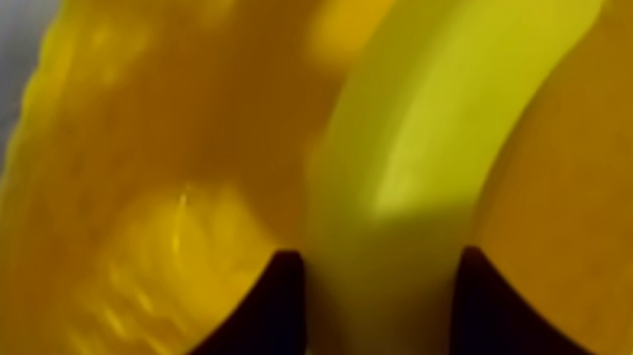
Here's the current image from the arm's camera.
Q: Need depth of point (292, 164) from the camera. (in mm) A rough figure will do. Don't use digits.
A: two hundred sixty-three millimetres
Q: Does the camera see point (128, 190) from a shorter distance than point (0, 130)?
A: yes
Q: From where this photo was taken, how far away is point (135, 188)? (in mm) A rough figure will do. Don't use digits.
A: two hundred thirty-three millimetres
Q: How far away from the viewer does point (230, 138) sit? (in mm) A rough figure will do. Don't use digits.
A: two hundred fifty-eight millimetres
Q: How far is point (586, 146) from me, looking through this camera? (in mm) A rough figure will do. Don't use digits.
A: two hundred seven millimetres
